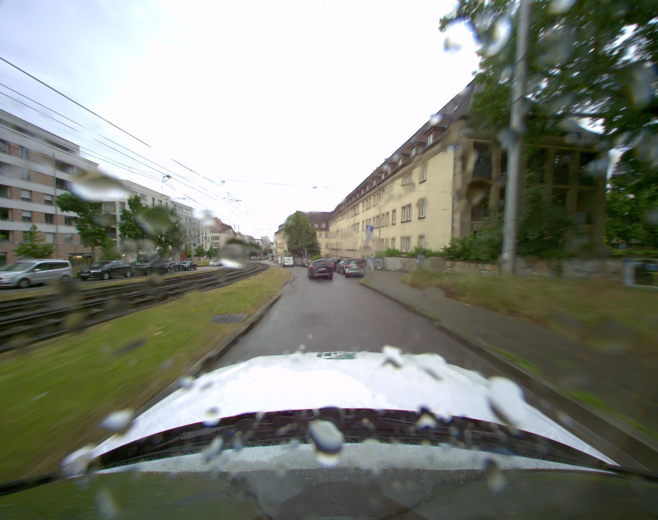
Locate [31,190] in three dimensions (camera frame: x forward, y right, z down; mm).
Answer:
(35140, -43067, -9591)

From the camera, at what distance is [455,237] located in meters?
17.3

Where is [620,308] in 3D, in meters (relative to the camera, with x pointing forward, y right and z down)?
(4.42, 5.16, 0.88)

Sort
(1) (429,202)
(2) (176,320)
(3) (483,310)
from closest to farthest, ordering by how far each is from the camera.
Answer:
(2) (176,320) → (3) (483,310) → (1) (429,202)

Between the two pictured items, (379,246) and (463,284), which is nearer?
(463,284)

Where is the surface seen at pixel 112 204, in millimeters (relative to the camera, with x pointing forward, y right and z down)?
(54739, -49064, -11903)

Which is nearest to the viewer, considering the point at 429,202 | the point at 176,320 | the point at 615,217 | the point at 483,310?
the point at 176,320

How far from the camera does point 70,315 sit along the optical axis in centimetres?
711

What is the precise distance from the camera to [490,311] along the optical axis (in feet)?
18.9

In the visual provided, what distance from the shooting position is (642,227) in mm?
42148

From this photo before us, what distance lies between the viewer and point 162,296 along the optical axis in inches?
414

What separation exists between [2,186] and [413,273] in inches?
2024

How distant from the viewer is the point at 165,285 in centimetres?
1448

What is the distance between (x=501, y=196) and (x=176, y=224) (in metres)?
42.6

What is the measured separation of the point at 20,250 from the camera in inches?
1109

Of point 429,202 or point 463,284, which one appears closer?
point 463,284

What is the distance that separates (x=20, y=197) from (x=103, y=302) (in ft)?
142

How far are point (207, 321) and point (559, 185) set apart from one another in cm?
2960

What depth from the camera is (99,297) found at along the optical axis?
1006 cm

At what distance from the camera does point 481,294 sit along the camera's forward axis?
23.1 feet

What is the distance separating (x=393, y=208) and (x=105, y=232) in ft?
108

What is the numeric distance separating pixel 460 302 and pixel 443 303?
0.54 metres
